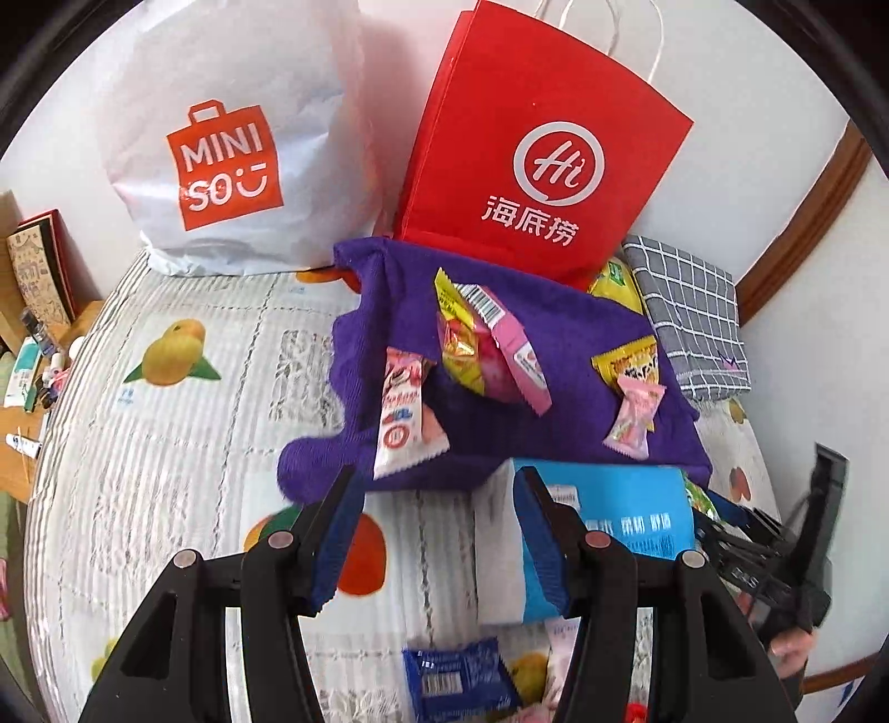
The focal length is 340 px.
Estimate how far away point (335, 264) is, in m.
0.286
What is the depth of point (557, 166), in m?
0.232
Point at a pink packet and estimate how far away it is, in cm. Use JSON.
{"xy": [628, 437], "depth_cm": 25.7}
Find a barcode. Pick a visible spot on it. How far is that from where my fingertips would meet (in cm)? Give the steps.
Where the fingertips would meet: at (436, 475), depth ≈ 13.1 cm
Barcode: at (489, 310), depth ≈ 20.6 cm
Ahead = object depth - fingertip depth = 20.6 - 13.1 = 7.5 cm
Right of the fingertips ≈ 3.2 cm
Down from the fingertips ≈ -8.1 cm
Straight-line distance = sqrt(ahead^2 + right^2 + down^2) = sqrt(7.5^2 + 3.2^2 + (-8.1)^2) = 11.5 cm
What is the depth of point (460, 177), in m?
0.245
